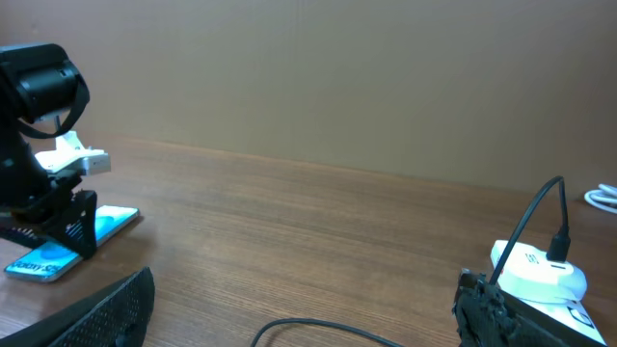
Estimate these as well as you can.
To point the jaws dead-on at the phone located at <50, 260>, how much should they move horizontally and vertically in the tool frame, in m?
left: 0.290 meters; down: 0.165 meters
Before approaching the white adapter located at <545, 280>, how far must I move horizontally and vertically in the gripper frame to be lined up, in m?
right: 0.221 meters; down: 0.139 meters
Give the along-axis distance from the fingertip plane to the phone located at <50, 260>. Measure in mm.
about 203 millimeters
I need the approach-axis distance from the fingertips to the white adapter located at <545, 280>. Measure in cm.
about 14.9 centimeters
